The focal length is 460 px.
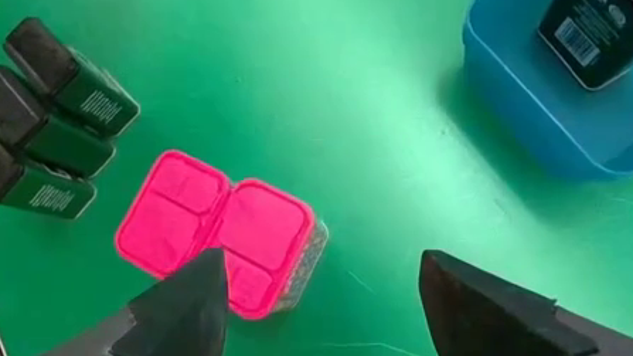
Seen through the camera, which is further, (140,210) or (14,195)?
(14,195)

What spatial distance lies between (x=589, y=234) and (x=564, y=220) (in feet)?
0.05

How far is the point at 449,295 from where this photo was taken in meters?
0.09

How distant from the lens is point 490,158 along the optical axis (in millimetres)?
312

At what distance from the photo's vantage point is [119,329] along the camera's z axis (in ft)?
0.21

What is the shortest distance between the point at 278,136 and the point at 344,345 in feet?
0.49

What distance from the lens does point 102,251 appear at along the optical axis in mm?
332

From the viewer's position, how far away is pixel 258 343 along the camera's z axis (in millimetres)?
304

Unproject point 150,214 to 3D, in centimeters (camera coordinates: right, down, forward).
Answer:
(-9.1, 2.0, 24.6)

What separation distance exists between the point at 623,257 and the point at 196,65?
0.32m

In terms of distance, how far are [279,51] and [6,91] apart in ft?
0.62

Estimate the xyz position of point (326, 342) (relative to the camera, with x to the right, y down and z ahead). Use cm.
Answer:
(0.6, 10.8, 29.8)

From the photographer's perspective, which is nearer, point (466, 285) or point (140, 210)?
point (466, 285)

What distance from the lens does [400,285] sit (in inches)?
11.83

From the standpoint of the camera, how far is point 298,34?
351mm

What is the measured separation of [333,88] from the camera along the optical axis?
1.106ft

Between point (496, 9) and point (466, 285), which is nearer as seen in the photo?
point (466, 285)
